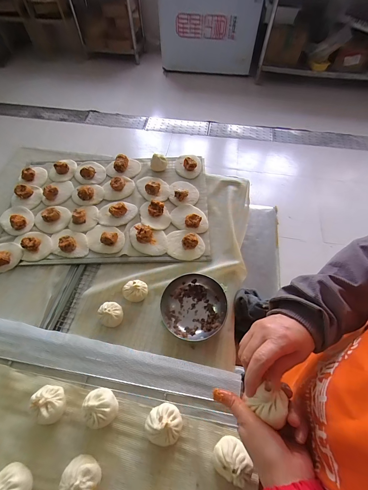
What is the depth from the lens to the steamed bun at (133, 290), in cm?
57.7
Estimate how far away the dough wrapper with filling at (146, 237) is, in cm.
64.3
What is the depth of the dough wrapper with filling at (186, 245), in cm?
63.9
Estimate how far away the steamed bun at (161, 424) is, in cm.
38.6
